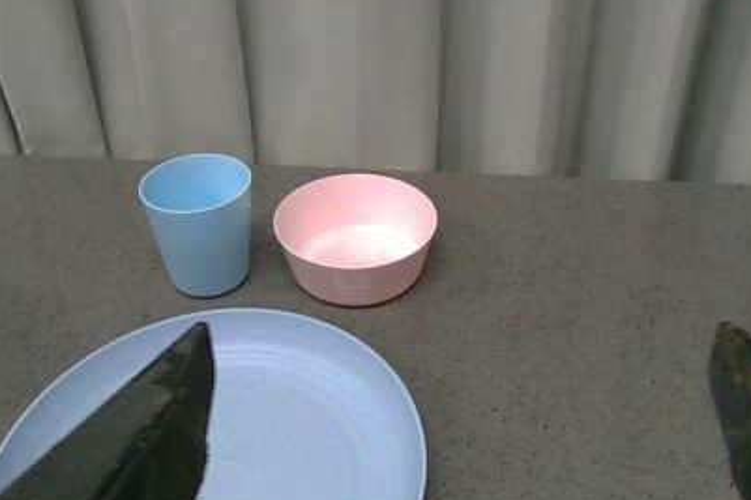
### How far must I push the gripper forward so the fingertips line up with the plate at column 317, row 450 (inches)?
8.2 inches.

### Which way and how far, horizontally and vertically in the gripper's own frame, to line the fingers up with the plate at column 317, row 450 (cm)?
The gripper should go 4.8 centimeters left and 27.4 centimeters down.

